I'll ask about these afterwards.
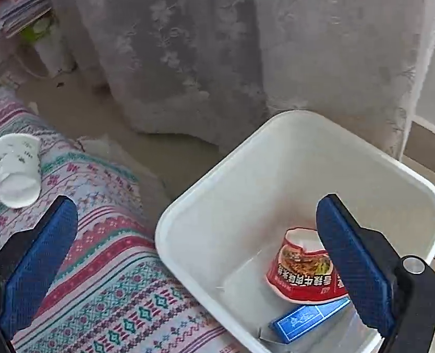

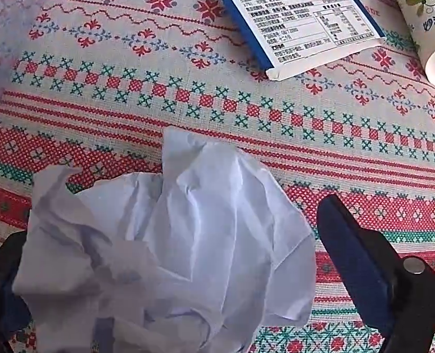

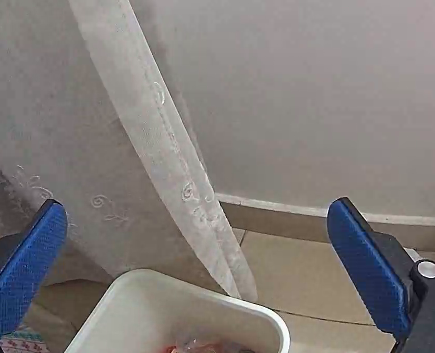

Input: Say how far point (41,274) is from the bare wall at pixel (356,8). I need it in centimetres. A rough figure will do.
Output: The bare wall at pixel (356,8) lies at a distance from point (41,274) of about 37 cm.
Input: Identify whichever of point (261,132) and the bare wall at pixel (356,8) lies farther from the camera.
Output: Of point (261,132) and the bare wall at pixel (356,8), the one with the larger depth is point (261,132).
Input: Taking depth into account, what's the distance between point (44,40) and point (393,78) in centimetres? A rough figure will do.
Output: A string stretched from point (44,40) to point (393,78) would measure 38 cm.
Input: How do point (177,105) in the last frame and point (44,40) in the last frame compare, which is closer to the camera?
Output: Of the two, point (177,105) in the last frame and point (44,40) in the last frame, the one nearest the camera is point (44,40) in the last frame.
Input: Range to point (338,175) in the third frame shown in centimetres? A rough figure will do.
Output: The z-distance from the camera to point (338,175) in the third frame shown is 50 cm.
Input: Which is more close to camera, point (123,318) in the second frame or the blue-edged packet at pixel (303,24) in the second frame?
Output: Of point (123,318) in the second frame and the blue-edged packet at pixel (303,24) in the second frame, the shallower in depth is point (123,318) in the second frame.
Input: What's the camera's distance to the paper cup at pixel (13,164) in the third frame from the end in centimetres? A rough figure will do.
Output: The estimated depth of the paper cup at pixel (13,164) in the third frame from the end from the camera is 30 cm.
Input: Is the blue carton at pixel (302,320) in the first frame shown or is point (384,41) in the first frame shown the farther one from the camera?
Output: Checking the blue carton at pixel (302,320) in the first frame shown against point (384,41) in the first frame shown, the farther from the camera turns out to be the blue carton at pixel (302,320) in the first frame shown.
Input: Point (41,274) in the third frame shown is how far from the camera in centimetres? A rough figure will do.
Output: From where the picture was taken, point (41,274) in the third frame shown is about 9 cm away.
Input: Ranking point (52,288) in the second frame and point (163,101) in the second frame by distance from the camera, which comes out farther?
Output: Of point (52,288) in the second frame and point (163,101) in the second frame, the one sitting further away is point (163,101) in the second frame.
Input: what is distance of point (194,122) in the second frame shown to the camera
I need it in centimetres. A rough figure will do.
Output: From the lens, point (194,122) in the second frame shown is about 14 cm away.
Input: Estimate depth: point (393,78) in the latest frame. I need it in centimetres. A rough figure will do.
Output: The scene depth at point (393,78) in the latest frame is 34 cm.
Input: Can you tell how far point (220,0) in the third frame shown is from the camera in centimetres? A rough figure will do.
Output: The z-distance from the camera to point (220,0) in the third frame shown is 35 cm.
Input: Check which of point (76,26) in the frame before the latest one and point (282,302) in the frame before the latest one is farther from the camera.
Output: Out of point (76,26) in the frame before the latest one and point (282,302) in the frame before the latest one, the one further from the camera is point (76,26) in the frame before the latest one.
